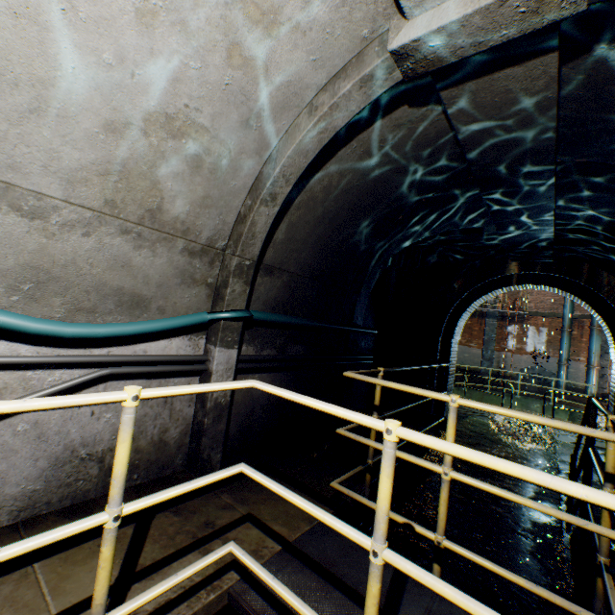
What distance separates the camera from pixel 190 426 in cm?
313

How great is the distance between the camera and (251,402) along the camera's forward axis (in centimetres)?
375

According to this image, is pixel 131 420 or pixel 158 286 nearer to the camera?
pixel 131 420

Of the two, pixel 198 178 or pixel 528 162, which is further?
pixel 528 162

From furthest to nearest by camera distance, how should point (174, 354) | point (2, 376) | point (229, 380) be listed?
1. point (229, 380)
2. point (174, 354)
3. point (2, 376)

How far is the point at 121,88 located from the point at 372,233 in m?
3.48

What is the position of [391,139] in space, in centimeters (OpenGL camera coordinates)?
(90, 180, -329)

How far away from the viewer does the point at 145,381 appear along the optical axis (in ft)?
9.00

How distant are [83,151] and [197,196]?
85cm

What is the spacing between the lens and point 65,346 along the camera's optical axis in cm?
227

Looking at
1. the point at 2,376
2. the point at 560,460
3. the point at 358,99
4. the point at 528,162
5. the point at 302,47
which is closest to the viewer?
the point at 2,376

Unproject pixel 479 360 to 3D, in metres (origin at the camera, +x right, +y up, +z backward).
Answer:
(11.35, -3.53, -20.34)

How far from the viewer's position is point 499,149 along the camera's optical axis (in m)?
3.33

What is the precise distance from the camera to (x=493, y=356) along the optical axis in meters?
20.0

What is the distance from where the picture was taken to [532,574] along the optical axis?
3.66 meters

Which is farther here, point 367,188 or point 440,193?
point 440,193

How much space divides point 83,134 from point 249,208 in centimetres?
134

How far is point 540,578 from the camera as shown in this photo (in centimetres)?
361

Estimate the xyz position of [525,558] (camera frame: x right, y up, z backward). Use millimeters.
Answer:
(2768, -3195, -3910)

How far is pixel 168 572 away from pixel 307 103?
3.58 m

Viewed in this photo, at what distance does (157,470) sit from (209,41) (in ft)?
11.5

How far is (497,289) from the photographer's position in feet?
25.7

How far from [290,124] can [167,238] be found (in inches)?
59.0
